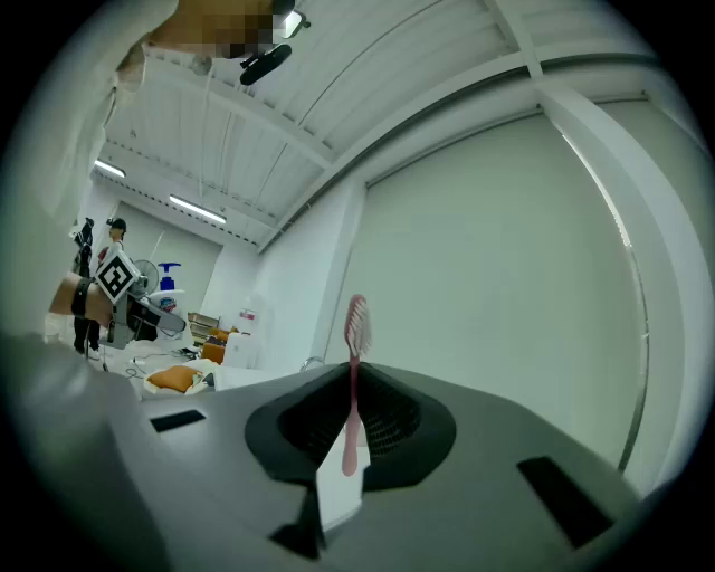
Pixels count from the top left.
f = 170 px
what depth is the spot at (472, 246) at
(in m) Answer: Approximately 0.65 m.
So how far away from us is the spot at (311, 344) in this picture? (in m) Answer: Approximately 1.01 m.
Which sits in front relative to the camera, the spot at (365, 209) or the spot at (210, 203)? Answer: The spot at (365, 209).
